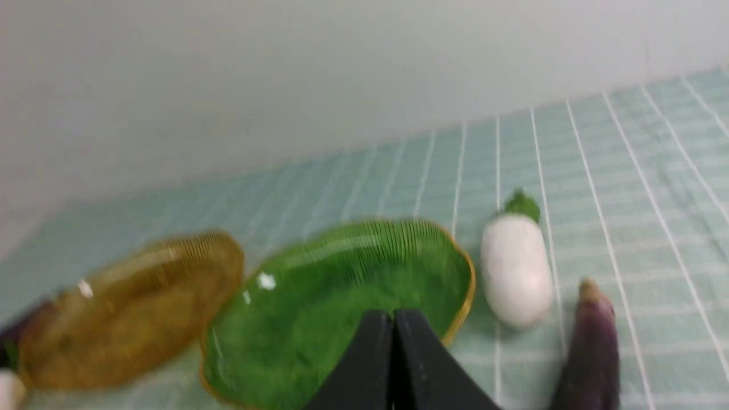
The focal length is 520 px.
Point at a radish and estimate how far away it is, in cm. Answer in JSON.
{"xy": [515, 271], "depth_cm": 41.1}
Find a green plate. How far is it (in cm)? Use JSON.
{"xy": [296, 319], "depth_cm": 52.3}
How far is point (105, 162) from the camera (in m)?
0.976
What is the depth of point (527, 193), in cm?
59.0
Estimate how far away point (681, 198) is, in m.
0.492
